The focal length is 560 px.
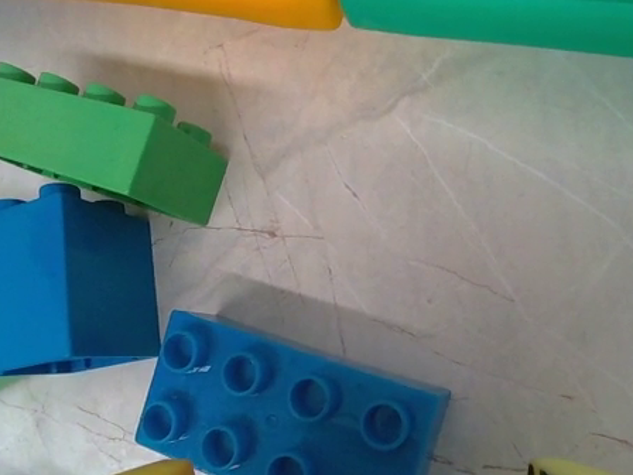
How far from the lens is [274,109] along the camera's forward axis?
15.3cm

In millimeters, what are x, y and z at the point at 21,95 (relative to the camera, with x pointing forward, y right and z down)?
(142, -72, -34)

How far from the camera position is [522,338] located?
11.8cm

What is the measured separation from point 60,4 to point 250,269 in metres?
0.12

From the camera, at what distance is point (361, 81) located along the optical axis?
0.14 m

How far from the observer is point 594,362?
0.11 m

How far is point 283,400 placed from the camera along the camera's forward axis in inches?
4.48

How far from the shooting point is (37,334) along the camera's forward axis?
126 millimetres

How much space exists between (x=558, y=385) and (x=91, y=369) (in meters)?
0.12

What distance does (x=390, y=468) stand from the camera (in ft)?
0.34

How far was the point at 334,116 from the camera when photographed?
146mm

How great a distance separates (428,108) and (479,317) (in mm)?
52

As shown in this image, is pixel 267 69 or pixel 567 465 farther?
pixel 267 69

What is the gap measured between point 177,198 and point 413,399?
2.95 inches

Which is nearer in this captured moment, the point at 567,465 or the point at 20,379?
the point at 567,465

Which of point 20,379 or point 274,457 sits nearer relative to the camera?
point 274,457

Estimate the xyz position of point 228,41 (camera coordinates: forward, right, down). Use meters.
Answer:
(0.162, -0.025, -0.055)

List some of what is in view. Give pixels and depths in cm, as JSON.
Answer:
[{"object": "blue two-by-four brick", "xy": [294, 424], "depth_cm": 11.2}]
